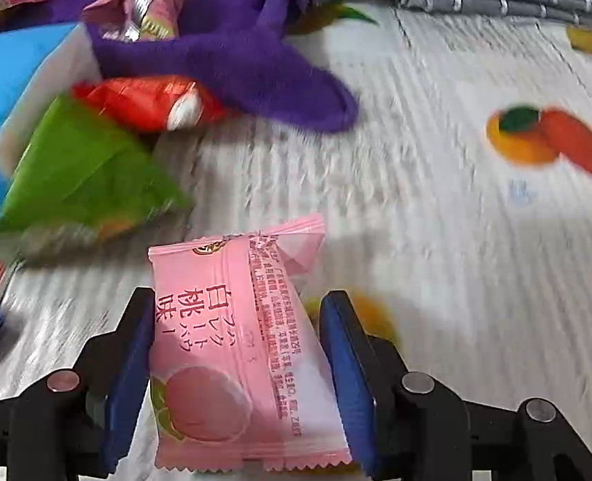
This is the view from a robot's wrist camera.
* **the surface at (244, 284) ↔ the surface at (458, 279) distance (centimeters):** 9
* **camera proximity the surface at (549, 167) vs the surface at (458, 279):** surface at (458, 279)
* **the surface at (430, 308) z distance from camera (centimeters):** 15
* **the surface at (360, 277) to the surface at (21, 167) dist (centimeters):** 12
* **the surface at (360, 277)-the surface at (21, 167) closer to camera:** surface at (21, 167)
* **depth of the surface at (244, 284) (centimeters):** 11
